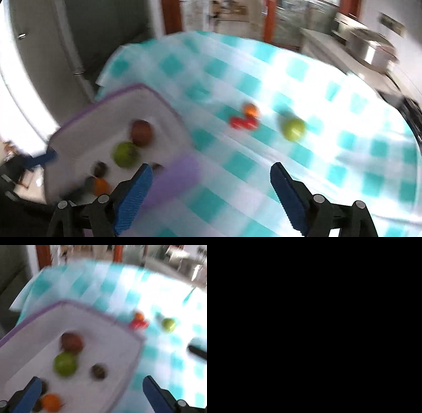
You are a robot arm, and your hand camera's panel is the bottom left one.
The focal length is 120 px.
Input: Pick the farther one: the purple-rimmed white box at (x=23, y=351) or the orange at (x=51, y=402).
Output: purple-rimmed white box
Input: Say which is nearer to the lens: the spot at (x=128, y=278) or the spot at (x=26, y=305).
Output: spot at (x=26, y=305)
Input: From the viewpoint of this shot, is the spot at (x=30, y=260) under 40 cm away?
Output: Nope
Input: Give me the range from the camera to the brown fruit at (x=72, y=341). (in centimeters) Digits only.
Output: 31.6
